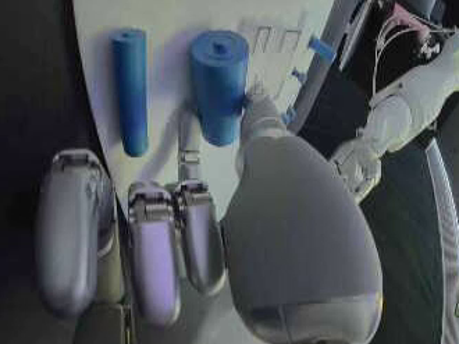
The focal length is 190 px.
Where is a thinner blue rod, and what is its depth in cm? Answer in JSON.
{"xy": [130, 88], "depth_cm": 7.3}
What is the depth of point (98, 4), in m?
0.05
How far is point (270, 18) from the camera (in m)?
0.15
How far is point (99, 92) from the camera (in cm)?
7.3
